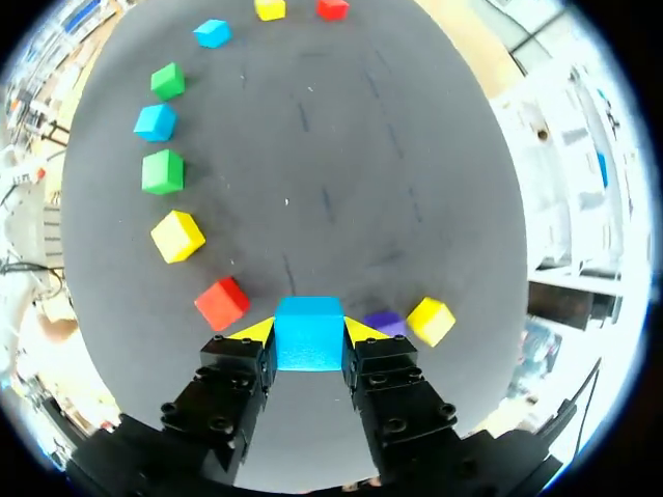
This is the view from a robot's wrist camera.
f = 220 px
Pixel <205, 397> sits 2in from the camera.
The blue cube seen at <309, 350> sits 3in from the camera.
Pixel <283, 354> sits 3in from the camera.
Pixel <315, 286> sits 7in from the camera.
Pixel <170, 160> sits 5in from the camera.
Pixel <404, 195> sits 8in from the camera.
